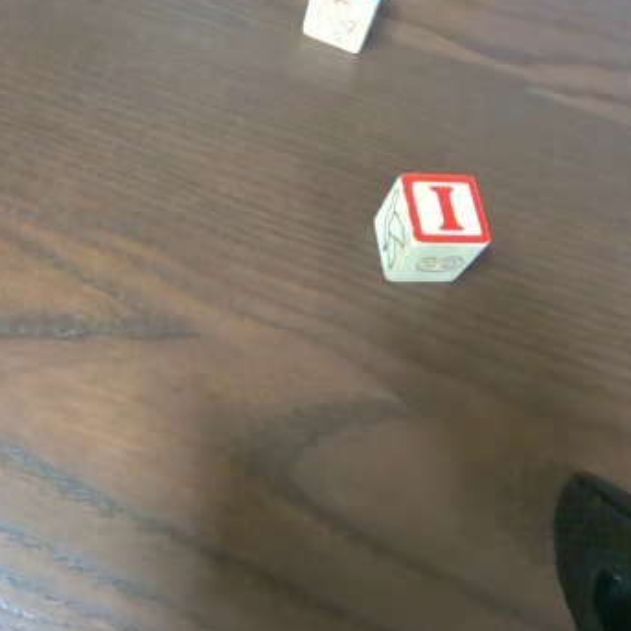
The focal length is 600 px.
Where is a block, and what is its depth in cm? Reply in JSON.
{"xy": [433, 232], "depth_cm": 20.9}
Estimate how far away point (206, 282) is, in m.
0.222
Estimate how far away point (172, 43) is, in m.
0.271
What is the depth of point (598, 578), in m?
0.084
